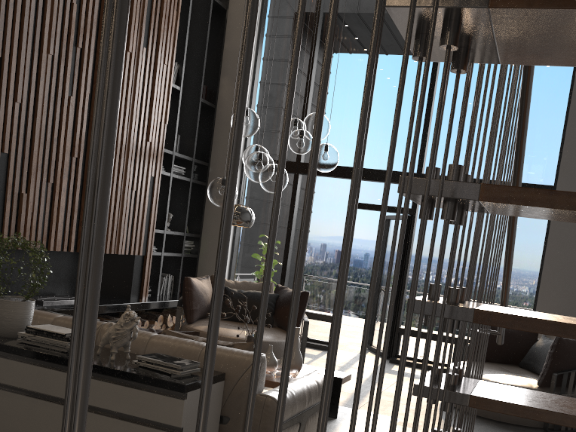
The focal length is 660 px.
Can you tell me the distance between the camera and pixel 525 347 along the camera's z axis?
6.90 m

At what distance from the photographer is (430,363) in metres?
8.50

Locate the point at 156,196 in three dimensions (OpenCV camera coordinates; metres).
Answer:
(-1.61, -0.23, 8.24)

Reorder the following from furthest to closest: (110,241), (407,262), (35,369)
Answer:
(407,262), (110,241), (35,369)

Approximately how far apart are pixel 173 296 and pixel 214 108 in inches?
108

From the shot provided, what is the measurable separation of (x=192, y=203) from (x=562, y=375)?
5728mm

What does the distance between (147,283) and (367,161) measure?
3.36 meters

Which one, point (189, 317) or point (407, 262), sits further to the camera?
point (407, 262)

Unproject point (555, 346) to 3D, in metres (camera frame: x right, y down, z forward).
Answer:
(2.42, 1.17, 5.81)

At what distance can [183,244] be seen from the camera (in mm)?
9231

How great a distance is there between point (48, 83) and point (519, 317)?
597cm

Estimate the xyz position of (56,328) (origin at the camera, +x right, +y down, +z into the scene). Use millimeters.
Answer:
(-1226, 594, 3483)

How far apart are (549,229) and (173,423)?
20.5 feet

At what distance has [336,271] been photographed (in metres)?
9.16

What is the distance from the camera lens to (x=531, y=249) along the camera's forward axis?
8251mm

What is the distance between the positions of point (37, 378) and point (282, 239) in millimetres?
6353

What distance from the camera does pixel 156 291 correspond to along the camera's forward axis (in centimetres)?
873

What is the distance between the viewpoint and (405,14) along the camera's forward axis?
951 millimetres

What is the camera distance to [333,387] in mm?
5304

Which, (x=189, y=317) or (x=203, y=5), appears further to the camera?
(x=203, y=5)

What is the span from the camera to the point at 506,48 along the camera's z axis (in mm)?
1025

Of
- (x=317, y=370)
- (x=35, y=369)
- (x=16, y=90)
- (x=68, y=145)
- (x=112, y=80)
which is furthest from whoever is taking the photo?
(x=68, y=145)

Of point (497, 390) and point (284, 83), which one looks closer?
point (497, 390)
